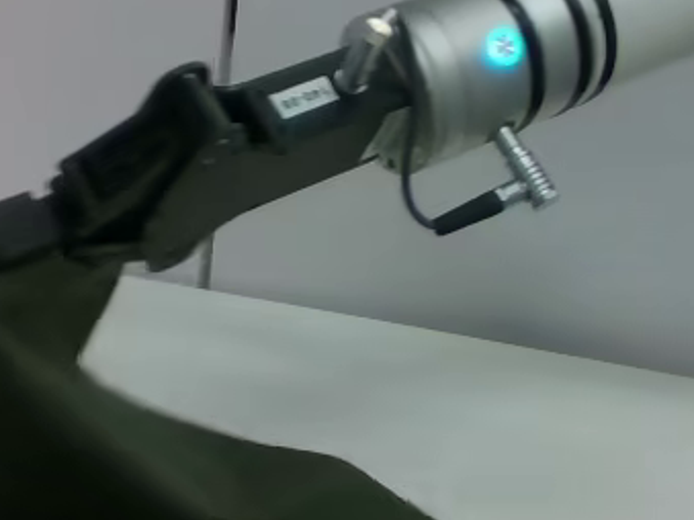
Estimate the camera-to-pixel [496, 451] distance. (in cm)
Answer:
approximately 60.2 cm
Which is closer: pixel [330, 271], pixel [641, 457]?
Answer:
pixel [641, 457]
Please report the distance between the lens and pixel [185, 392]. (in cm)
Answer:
approximately 62.2 cm
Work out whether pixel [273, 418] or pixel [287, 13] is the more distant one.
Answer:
pixel [287, 13]
